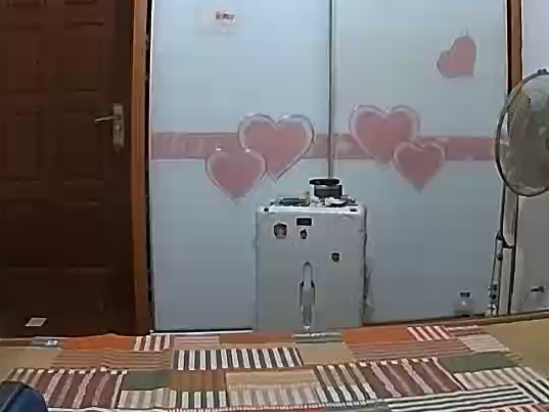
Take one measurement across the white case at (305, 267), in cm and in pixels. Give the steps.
Real span: about 35.5 cm
Endpoints: (256, 267), (364, 267)
Span in pixels = 364 - 256 = 108 px
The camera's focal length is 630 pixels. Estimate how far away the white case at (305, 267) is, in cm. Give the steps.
Distance = focal length * real span / span in pixels = 630 * 35.5 / 108 = 207.1 cm
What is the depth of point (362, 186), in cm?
245.0
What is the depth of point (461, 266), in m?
2.556
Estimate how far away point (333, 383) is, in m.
1.262
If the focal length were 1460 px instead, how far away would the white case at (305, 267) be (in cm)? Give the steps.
Distance = focal length * real span / span in pixels = 1460 * 35.5 / 108 = 479.9 cm
